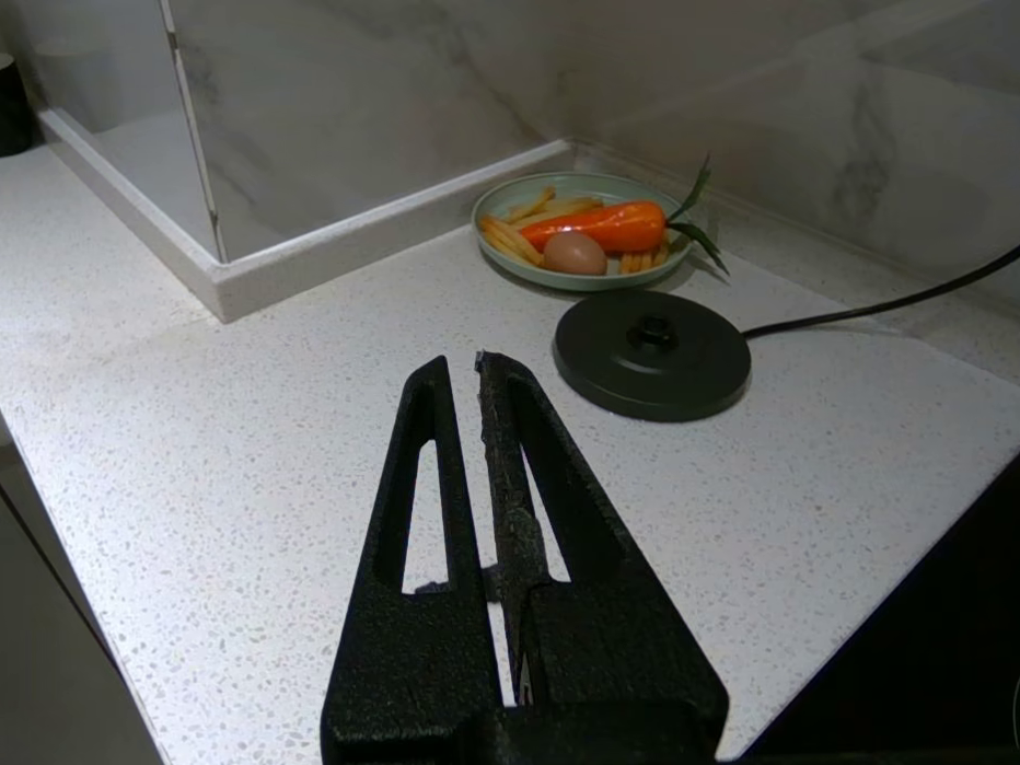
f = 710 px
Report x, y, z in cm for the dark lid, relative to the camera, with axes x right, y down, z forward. [16.6, -2.8, 50.0]
